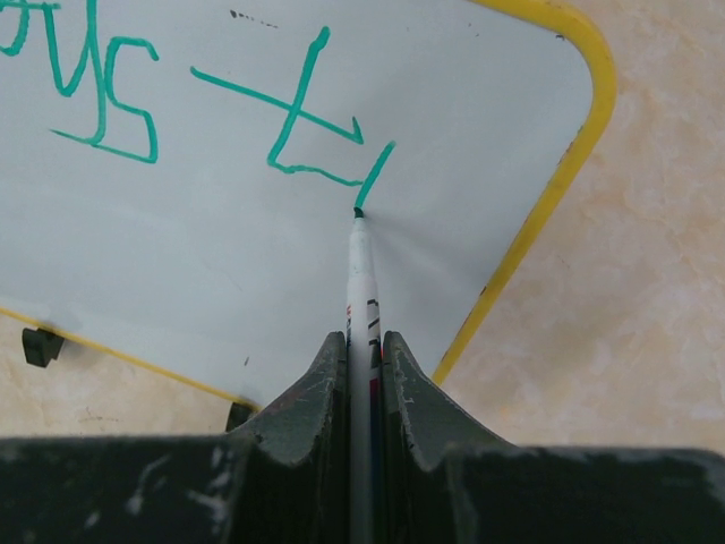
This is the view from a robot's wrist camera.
Along the viewing direction, how far away is the spot at pixel x=393, y=258? (Unit: centimeters)
19.3
What distance is the spot at pixel x=714, y=254 from the camera at? (Unit: centimeters)
34.4
the camera and the spot at pixel x=502, y=168 more than 20 cm apart?
no
For this image, determine the depth of the spot at pixel x=407, y=427. (Unit: centimeters)
7.5
Please report how much more distance separates the camera from the spot at pixel x=354, y=145 than from the spot at pixel x=433, y=387. (Unit: centimeters)
6.7
What distance separates the spot at pixel x=216, y=324 from the camera? (Unit: centimeters)
27.1
Next, the distance between the spot at pixel x=407, y=427 and the spot at pixel x=354, y=145. (Unit: centimeters)
11.0
